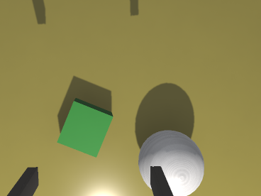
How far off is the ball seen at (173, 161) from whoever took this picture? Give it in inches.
~8.9 in.
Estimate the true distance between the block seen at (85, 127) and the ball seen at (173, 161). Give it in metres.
~0.094 m.
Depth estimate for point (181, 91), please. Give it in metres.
~0.283 m.
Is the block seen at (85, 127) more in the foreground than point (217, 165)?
Yes.
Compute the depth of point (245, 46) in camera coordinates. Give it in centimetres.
~28.8 cm.
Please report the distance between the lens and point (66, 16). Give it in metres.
~0.251 m.
